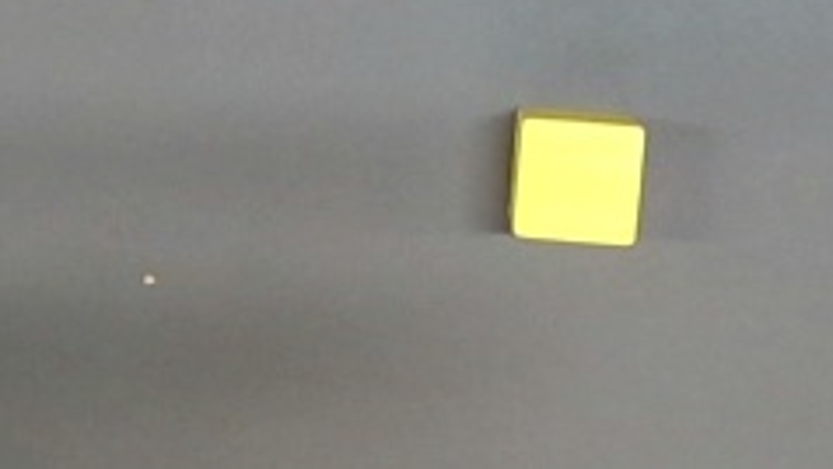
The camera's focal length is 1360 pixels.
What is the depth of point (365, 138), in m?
0.59
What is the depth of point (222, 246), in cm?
59.5
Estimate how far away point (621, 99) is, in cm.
58.6
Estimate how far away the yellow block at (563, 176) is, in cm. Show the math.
True span ≈ 5.2 cm
Endpoints: (512, 173), (641, 181)
Span in pixels = √((641 − 512)² + (181 − 173)²) = 129 px
Depth = focal length × true span / span in pixels = 1360 × 5.2 / 129 = 54.8 cm
